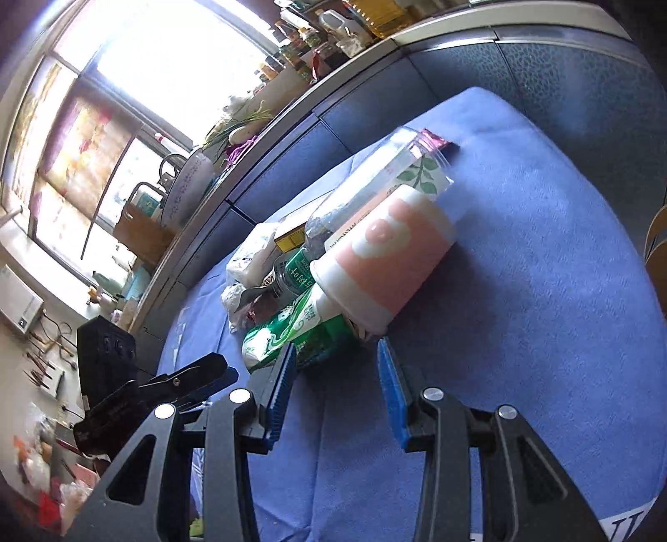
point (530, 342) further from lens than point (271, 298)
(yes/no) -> no
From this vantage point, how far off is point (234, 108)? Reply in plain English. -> Point (234, 108) sits about 92.6cm away.
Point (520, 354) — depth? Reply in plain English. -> It's about 11.4cm away.
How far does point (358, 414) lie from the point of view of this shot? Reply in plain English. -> It's roughly 17.0cm from the lens.
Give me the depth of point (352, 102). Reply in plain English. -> Maybe 62.8cm.
